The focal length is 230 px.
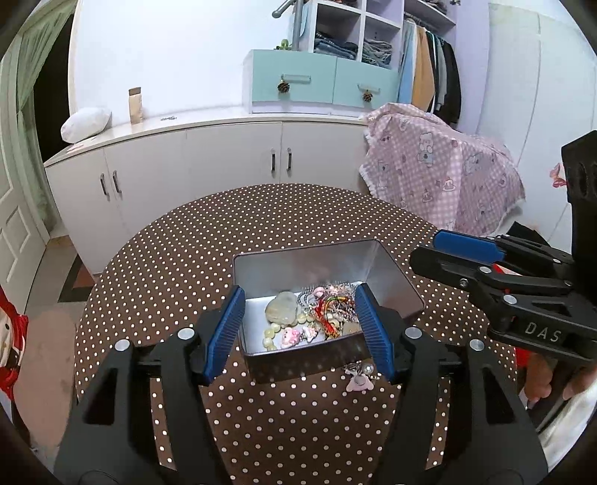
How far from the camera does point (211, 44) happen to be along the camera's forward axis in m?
0.86

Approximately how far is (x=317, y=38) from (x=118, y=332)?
1123mm

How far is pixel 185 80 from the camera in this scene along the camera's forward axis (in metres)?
0.94

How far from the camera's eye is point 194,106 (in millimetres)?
1057

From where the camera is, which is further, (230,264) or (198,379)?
(230,264)

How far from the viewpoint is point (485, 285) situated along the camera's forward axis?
8.1 cm

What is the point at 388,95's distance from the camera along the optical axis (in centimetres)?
95.3

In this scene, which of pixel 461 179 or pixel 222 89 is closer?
pixel 461 179

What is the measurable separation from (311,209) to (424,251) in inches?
10.68

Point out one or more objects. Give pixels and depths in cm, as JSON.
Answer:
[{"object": "polka-dot counter", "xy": [168, 261], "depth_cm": 25.7}, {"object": "metal tin", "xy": [388, 278], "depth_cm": 20.5}, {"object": "pink charm", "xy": [359, 381], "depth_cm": 15.8}]

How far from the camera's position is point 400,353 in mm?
68

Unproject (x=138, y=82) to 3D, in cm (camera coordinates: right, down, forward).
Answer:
(-88.3, -81.4, 83.2)

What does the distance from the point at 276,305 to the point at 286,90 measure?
0.89 metres

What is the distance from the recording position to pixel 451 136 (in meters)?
0.64

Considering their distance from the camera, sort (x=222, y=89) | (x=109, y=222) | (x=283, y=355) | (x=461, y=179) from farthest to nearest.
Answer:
1. (x=222, y=89)
2. (x=109, y=222)
3. (x=461, y=179)
4. (x=283, y=355)

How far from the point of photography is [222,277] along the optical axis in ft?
0.82

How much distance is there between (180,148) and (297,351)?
33.83 inches

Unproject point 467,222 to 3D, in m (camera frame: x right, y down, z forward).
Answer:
(0.725, -0.036, 0.809)
